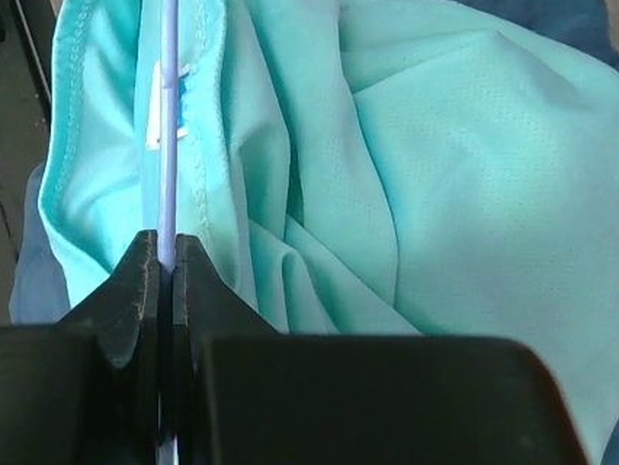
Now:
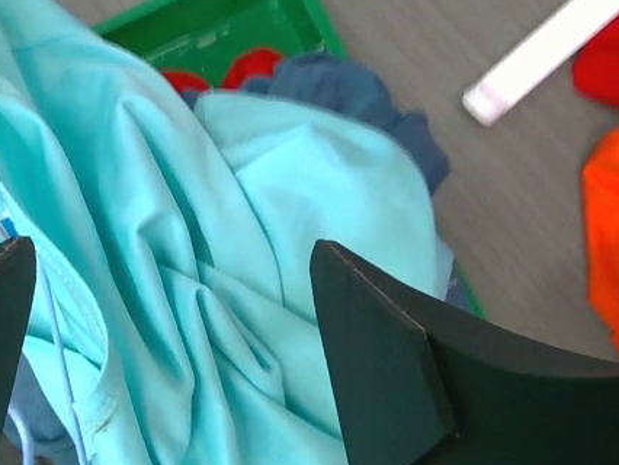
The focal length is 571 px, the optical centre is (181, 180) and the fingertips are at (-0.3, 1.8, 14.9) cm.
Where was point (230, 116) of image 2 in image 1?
[364, 14]
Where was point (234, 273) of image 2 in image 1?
[330, 245]
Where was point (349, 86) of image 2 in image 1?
out of view
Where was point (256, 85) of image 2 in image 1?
out of view
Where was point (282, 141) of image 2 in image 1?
[441, 52]
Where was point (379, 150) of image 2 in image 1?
[601, 89]
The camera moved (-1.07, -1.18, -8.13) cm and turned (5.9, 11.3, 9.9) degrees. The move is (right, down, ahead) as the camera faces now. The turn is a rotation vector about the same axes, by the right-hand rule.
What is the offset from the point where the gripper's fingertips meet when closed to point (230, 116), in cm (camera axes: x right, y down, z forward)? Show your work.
Same point in image 1: (364, 14)
Lens distortion: small
Corrected for the turn = (364, 14) rotated by (-5.9, -11.3, -9.9) degrees = (219, 63)
Disparity in y = 63 - 116 = -53 px
Pixels from centre = 63 - 180 = -117 px
Depth = (focal length · move down - pixels from centre · move ahead) / disparity = (571 · (-1.18) - (-117) · (-8.13)) / (-53) = (-673.78 - 951.21) / (-53) = -1624.99 / (-53) = 30.7 cm
Right of the camera = (x - centre x) · depth / focal length = (230 - 181) · 30.7 / 571 = 2.6 cm
Down from the camera = (y - centre y) · depth / focal length = (116 - 180) · 30.7 / 571 = -3.4 cm
Offset = (right, down, depth) - fingertips = (2.6, -3.4, 30.7) - (-0.3, 1.8, 14.9) = (2.9, -5.2, 15.8) cm
Would closing now pinch that exact spot? no
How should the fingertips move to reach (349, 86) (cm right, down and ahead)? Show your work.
Same point in image 1: out of view, so can't triangulate
Estimated depth ≈ 33.9 cm
Right of the camera = (x - centre x) · depth / focal length = (349 - 181) · 33.9 / 571 = 10.0 cm
Down from the camera = (y - centre y) · depth / focal length = (86 - 180) · 33.9 / 571 = -5.6 cm
Offset = (right, down, depth) - fingertips = (10.0, -5.6, 33.9) - (-0.3, 1.8, 14.9) = (10.3, -7.4, 19.0) cm
Would closing now pinch that exact spot? no
